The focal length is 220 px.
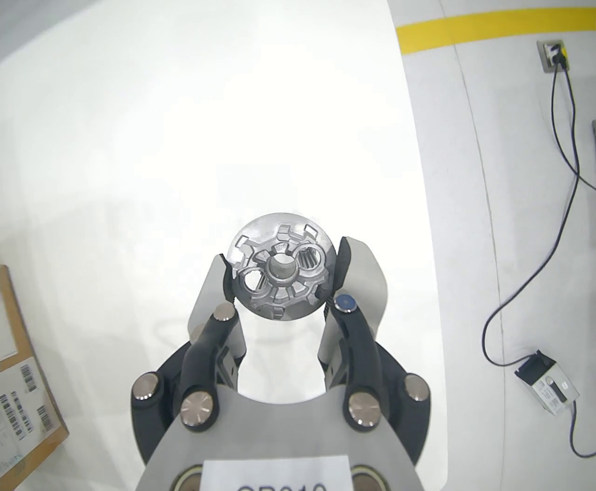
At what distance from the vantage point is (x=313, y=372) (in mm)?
220

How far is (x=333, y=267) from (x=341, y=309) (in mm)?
30

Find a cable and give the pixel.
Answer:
[565,153]

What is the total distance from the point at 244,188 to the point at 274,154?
0.039 meters

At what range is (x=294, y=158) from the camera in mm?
185

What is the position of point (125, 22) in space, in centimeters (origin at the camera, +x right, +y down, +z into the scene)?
(-14.3, -20.4, 17.2)

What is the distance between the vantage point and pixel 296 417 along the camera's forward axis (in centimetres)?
5.8

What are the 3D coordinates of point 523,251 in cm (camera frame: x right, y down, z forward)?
(76.2, -0.2, 66.4)

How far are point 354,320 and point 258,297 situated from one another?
4.8 cm

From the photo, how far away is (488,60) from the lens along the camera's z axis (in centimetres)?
58.0

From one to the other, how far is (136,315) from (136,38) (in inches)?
10.19

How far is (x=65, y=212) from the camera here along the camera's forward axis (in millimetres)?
212

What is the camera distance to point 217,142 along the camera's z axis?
188 millimetres

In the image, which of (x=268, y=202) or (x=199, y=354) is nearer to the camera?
(x=199, y=354)

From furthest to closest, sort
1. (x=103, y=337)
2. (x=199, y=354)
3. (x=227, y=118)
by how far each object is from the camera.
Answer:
1. (x=103, y=337)
2. (x=227, y=118)
3. (x=199, y=354)

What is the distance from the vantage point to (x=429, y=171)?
65.2 centimetres

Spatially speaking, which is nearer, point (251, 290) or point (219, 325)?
point (219, 325)

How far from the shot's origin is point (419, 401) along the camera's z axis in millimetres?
65
